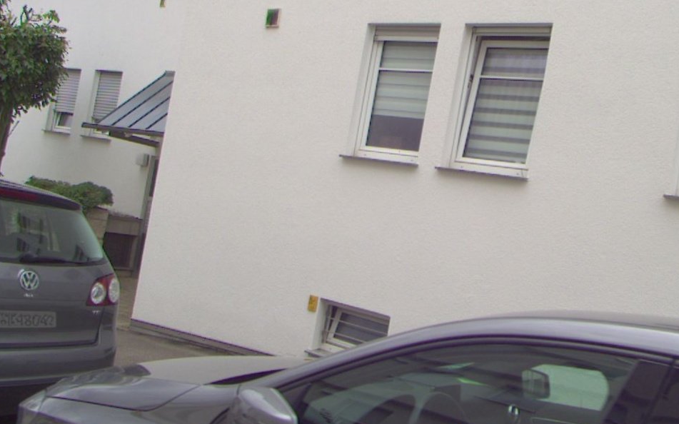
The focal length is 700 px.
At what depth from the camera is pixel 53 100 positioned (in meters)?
14.9

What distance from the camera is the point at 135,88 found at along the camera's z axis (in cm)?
1331

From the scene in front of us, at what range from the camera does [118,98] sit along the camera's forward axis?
1366 cm

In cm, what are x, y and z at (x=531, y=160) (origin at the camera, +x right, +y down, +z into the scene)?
(166, -43, 592)

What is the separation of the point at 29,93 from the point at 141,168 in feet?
6.63

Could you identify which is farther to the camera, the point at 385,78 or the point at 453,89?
the point at 385,78

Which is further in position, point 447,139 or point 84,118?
point 84,118

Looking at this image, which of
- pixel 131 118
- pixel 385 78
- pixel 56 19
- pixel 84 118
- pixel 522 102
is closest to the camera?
pixel 522 102

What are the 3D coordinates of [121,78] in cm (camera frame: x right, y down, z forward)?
(-396, -238, 1378)

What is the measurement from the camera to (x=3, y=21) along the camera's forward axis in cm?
1329

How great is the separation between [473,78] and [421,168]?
91 cm

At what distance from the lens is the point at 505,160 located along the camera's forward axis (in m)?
6.28

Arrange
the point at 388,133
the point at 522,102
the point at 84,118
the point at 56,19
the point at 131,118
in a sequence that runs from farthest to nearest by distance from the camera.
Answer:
the point at 84,118
the point at 56,19
the point at 131,118
the point at 388,133
the point at 522,102

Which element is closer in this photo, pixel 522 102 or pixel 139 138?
pixel 522 102

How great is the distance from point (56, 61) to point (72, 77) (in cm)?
260

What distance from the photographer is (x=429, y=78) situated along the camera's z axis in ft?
22.1

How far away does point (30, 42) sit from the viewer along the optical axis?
39.0 ft

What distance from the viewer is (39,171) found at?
14.9 m

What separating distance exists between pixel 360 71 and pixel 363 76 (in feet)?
0.20

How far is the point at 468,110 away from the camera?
6431mm

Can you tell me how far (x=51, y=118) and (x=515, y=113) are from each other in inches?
449

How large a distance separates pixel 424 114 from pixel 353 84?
796 millimetres

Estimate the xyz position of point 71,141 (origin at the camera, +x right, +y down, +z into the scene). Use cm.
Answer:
(-507, -129, 1434)
